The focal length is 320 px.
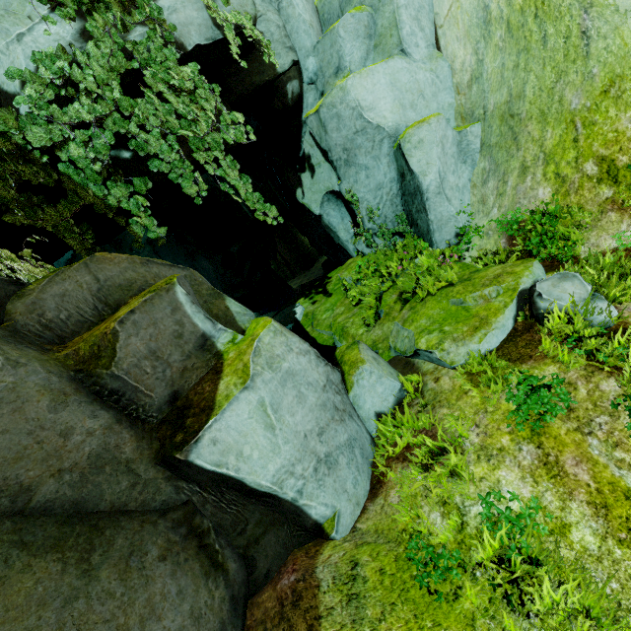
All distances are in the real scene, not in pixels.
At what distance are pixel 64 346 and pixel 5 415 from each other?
3.71 ft

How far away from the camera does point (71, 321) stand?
3.71 m

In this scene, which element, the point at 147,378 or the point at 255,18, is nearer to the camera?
the point at 147,378

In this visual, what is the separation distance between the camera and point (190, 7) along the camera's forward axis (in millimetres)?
5105

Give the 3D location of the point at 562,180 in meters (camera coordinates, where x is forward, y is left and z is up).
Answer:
(6.04, -4.72, 2.57)

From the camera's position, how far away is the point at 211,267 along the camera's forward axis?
26.3 meters

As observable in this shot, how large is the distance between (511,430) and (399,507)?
1570 millimetres

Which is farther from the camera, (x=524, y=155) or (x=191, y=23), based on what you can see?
(x=524, y=155)

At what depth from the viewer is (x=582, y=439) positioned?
3355 millimetres

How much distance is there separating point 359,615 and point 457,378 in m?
3.03

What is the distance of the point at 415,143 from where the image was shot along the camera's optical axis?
6934 millimetres

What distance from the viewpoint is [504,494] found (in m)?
3.34

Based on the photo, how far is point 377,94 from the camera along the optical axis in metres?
7.12

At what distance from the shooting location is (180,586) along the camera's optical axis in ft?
8.10

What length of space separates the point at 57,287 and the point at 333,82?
7.58 metres

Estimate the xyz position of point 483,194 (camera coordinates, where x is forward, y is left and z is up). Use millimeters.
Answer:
(7453, -3971, 2853)

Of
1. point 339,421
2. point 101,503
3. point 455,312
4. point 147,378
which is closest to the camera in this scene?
point 101,503

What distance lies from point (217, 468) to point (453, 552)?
2.49 meters

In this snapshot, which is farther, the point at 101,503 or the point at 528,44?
the point at 528,44

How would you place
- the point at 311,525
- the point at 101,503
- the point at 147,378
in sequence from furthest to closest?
the point at 311,525, the point at 147,378, the point at 101,503

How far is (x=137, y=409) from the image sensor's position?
314 centimetres

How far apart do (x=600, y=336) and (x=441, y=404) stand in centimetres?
208

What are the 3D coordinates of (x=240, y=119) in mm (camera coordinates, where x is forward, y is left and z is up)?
(5172, 1236, 3208)
